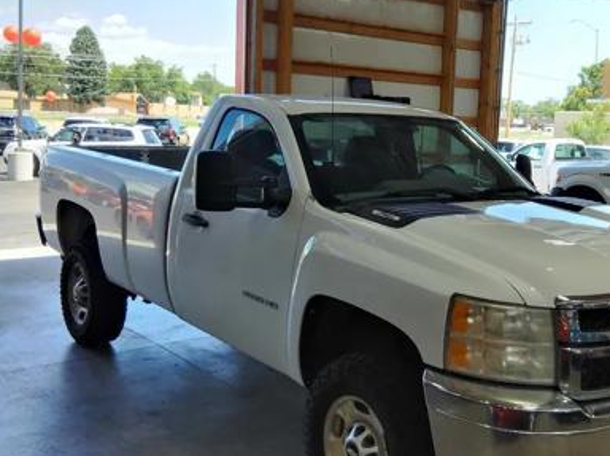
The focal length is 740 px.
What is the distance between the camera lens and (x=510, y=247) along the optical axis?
8.90ft

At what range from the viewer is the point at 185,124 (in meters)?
31.0

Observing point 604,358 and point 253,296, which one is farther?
point 253,296

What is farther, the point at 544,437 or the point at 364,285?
the point at 364,285

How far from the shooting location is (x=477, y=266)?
2565 mm

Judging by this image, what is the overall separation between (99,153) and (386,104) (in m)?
2.41

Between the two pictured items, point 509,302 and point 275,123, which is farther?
point 275,123

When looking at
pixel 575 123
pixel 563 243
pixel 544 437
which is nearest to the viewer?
pixel 544 437

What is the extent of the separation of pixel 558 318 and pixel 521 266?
0.23 metres

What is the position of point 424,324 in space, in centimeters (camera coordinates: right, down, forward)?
(42, 34, 259)

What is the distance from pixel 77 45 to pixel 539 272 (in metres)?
54.1

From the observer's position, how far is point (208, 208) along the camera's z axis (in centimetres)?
335

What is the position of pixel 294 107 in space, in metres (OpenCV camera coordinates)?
(-0.05, -0.62, 3.81)

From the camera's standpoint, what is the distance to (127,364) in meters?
5.18

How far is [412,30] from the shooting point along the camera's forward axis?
1283cm

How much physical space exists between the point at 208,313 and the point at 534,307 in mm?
2011

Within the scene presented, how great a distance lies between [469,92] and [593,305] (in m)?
12.0

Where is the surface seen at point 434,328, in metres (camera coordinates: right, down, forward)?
(0.45, 0.35, 2.55)

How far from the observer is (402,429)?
268 cm

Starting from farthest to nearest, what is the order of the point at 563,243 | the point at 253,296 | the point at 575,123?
the point at 575,123 → the point at 253,296 → the point at 563,243

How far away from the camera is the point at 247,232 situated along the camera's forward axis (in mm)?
3631

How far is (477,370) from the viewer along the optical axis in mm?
2482

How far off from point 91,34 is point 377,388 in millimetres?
55154
